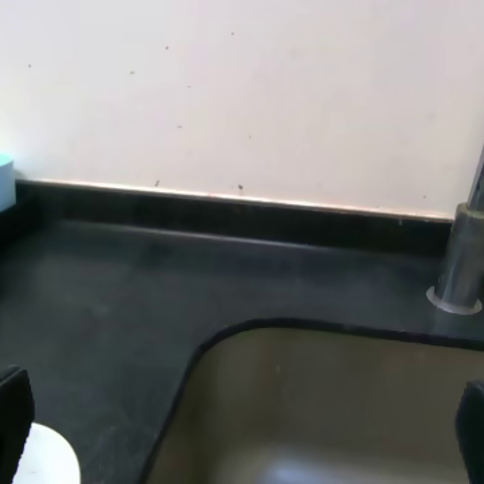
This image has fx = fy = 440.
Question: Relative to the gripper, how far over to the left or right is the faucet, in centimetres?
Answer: right by 19.4cm

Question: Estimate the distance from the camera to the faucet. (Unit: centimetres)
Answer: approximately 37.7cm

